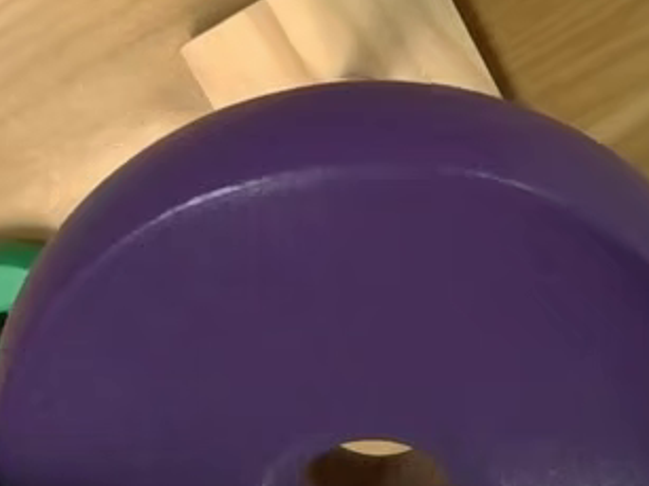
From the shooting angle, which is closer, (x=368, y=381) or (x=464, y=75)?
(x=368, y=381)

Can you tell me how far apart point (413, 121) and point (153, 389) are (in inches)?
1.33

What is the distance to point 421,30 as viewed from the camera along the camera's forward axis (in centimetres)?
26.1

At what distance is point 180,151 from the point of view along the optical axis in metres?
0.075

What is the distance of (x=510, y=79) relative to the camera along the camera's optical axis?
0.930ft

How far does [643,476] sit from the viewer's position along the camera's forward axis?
3.05 inches

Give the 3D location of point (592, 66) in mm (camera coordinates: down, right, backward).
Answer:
(-62, 94, -282)

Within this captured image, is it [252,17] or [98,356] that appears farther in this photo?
[252,17]

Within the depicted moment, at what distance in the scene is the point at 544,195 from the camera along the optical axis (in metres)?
0.067

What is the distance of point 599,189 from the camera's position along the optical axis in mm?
71

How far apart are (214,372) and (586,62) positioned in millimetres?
241

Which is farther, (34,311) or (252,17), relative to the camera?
(252,17)

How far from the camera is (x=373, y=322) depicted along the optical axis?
0.238 ft

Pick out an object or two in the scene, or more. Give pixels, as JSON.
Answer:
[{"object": "purple ring", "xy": [385, 222]}]

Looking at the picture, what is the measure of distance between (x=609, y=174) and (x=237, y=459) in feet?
0.144

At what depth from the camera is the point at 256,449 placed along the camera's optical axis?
0.261ft

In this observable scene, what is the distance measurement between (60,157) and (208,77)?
0.065 m

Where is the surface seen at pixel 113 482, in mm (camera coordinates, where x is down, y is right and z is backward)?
(23, -20, -82)
